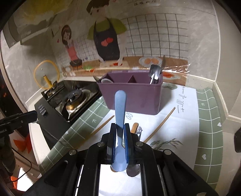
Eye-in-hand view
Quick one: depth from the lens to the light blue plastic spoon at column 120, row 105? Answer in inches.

Estimated at 4.3 in.

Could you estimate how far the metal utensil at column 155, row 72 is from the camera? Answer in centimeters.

Depth: 23.9 cm.

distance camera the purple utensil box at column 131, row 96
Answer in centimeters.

Roughly 25.2 cm.

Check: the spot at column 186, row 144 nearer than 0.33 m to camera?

yes

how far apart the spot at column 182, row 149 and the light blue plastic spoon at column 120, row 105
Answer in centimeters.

Around 19.3 cm.

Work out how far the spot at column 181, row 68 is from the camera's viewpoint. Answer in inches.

The spot at column 181, row 68 sits about 12.0 in away.

